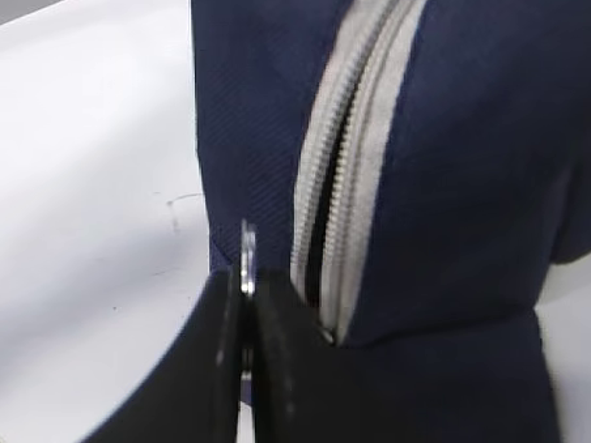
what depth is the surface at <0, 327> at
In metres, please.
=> 0.312 m.
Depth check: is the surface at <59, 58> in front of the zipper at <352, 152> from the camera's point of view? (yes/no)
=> No.
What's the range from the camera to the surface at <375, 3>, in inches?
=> 4.8 in.
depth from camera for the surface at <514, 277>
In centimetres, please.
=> 14.9 cm.
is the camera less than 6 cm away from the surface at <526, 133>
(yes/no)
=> No.
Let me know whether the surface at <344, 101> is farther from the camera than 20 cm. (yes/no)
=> No.
